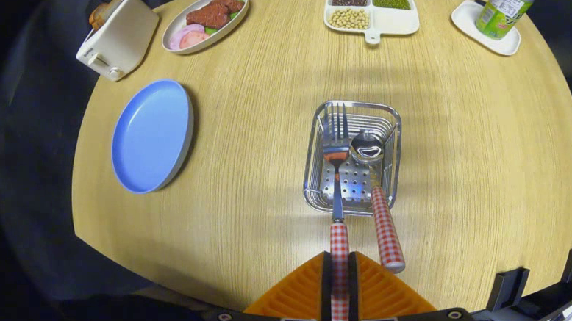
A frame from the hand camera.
- the blue plate seen at x=151, y=135 camera depth (mm): 375
- depth to the surface at x=337, y=36 (mm): 325
- farther target (the surface at x=320, y=48, the surface at x=456, y=228): surface at x=320, y=48
- the surface at x=337, y=36 to the blue plate seen at x=151, y=135 dist (mm): 361
- the surface at x=182, y=296 depth value (mm): 315
- depth reading for the surface at x=409, y=275 (mm): 244
- the surface at x=516, y=134 depth estimate (mm): 225
- the surface at x=137, y=189 camera distance (mm): 344
